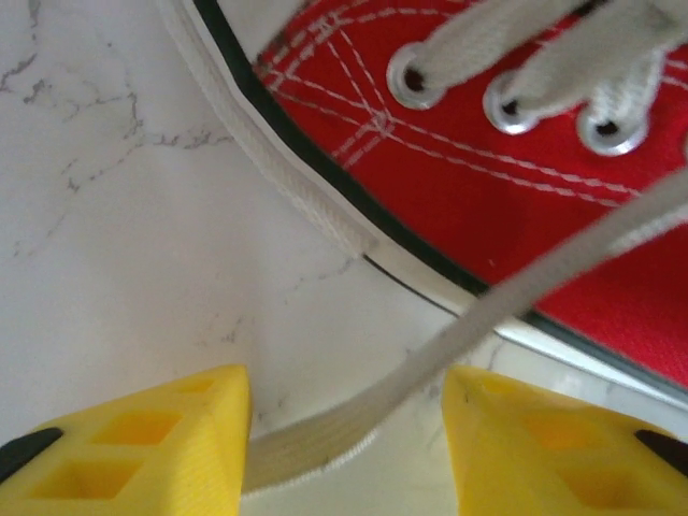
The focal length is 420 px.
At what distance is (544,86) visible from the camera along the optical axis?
0.06m

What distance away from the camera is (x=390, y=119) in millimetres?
70

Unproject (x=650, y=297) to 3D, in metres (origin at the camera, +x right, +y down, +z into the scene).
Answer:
(0.052, 0.007, 0.071)

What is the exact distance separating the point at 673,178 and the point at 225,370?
84 mm

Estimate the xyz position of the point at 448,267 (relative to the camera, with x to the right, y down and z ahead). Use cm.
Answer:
(1.9, 0.2, 7.5)

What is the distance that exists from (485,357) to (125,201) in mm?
93

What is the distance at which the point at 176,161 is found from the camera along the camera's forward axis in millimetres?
100

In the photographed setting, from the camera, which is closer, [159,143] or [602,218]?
[602,218]

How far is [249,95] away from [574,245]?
5.8 cm

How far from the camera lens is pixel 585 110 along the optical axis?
0.07 meters

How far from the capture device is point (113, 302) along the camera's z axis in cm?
9.7

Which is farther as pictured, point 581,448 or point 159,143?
point 159,143

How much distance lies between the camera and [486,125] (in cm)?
7.1

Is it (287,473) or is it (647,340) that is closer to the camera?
(647,340)

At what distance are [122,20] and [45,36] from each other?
1.8 centimetres

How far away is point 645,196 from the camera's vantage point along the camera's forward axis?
0.204 ft

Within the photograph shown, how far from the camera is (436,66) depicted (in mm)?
66

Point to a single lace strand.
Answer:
(472, 323)
